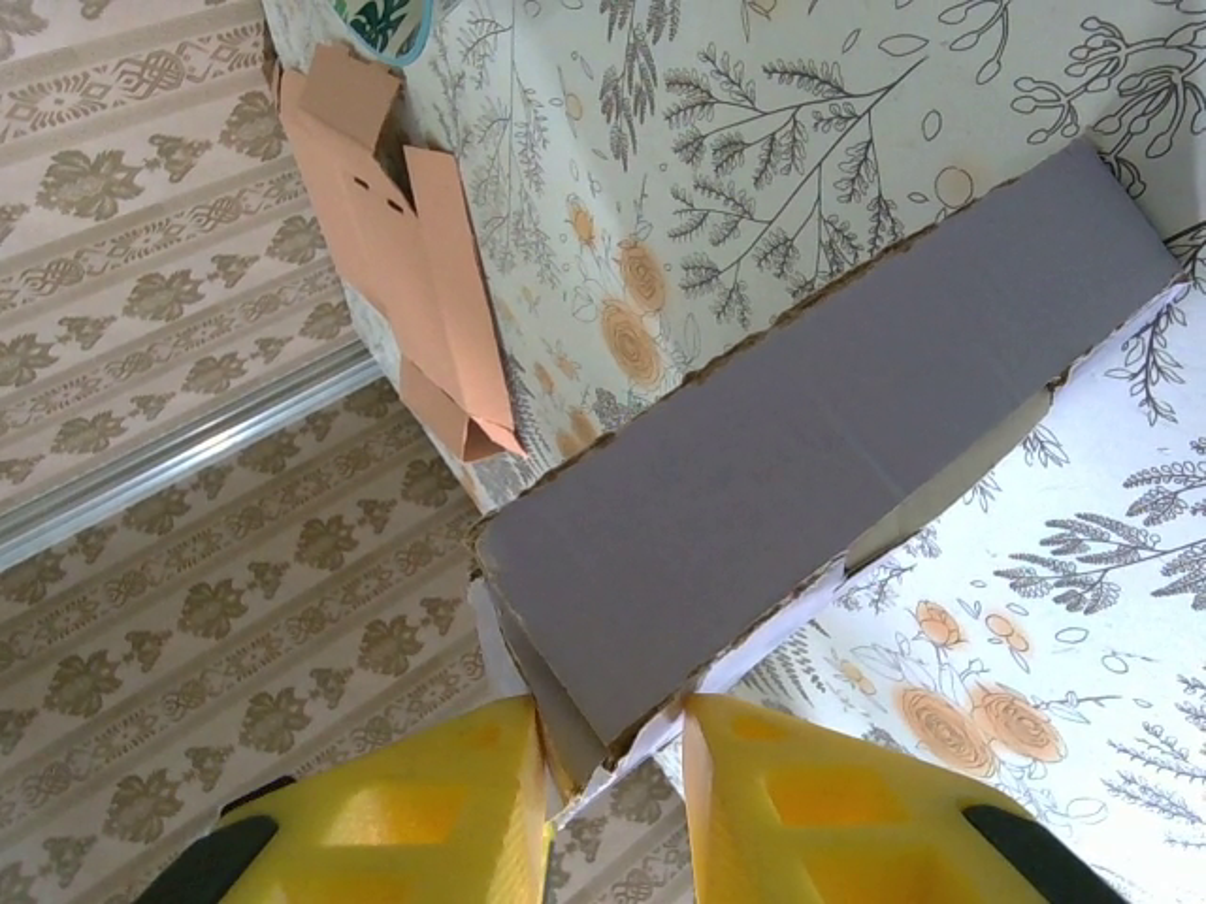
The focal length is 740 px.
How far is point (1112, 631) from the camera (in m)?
0.183
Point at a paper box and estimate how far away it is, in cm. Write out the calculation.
Pixel: (400, 243)
Opposite edges: (333, 45), (484, 457)
Apparent span = sqrt((484 - 333)^2 + (457 - 45)^2) = 439 px
Physical span: about 27.6 cm
Depth = focal length * physical span / apparent span = 740 * 27.6 / 439 = 46.5 cm
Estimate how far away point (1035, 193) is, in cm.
12.1
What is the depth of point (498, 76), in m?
0.291
